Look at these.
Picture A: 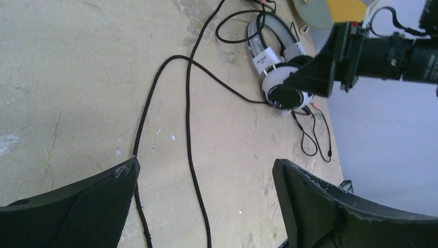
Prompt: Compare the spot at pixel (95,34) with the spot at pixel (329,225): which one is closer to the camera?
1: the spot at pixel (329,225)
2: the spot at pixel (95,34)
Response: 1: the spot at pixel (329,225)

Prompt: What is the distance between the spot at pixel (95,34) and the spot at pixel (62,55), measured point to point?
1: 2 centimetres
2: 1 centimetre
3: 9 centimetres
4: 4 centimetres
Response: 4: 4 centimetres

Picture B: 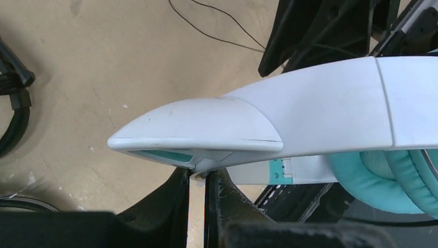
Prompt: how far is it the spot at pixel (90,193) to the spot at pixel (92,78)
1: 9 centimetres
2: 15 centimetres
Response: 2: 15 centimetres

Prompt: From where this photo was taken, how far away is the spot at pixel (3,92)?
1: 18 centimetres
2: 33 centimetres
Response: 2: 33 centimetres

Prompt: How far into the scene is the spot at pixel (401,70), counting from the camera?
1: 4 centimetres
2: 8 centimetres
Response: 2: 8 centimetres

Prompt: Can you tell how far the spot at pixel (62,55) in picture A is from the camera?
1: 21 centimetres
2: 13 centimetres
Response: 1: 21 centimetres

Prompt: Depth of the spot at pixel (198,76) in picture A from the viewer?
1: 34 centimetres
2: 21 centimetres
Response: 1: 34 centimetres

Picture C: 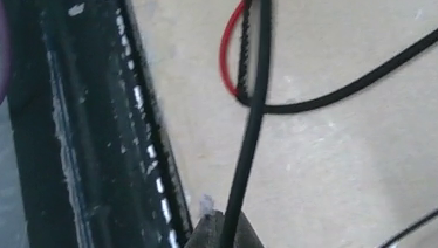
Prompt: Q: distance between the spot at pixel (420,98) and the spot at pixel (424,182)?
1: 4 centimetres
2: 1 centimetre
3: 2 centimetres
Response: 1: 4 centimetres

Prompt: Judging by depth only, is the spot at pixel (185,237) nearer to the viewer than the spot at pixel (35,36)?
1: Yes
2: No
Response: 1: Yes

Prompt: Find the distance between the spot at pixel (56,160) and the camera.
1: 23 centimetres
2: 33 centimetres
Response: 2: 33 centimetres

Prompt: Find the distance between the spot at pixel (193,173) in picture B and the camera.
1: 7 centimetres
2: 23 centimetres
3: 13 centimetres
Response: 3: 13 centimetres

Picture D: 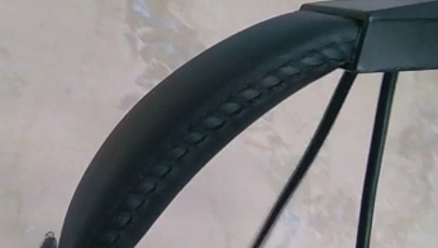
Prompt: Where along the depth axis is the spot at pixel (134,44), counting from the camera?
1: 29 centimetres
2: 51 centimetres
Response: 2: 51 centimetres

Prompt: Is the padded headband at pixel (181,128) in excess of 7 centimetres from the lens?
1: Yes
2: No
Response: 1: Yes

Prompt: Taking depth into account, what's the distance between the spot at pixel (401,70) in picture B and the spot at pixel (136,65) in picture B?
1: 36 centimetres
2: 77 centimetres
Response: 1: 36 centimetres

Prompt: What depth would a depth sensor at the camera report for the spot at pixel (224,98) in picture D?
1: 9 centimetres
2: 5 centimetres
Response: 1: 9 centimetres

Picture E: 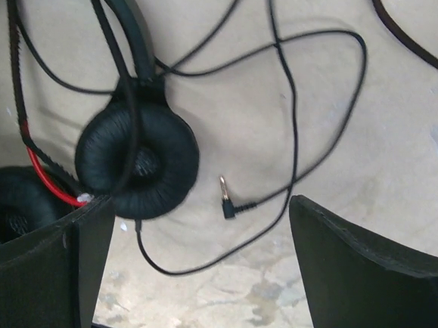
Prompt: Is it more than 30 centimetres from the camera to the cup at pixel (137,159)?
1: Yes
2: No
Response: 2: No

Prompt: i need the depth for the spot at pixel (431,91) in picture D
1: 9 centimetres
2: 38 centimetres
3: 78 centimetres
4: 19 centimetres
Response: 3: 78 centimetres

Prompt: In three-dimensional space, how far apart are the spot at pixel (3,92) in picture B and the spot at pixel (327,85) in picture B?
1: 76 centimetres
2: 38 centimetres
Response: 2: 38 centimetres

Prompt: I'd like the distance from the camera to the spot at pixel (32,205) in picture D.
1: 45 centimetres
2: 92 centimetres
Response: 1: 45 centimetres

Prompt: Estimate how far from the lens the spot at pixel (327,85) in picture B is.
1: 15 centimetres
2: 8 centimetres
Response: 2: 8 centimetres

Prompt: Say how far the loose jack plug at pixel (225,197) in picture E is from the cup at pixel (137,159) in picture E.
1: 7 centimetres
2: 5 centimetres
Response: 1: 7 centimetres

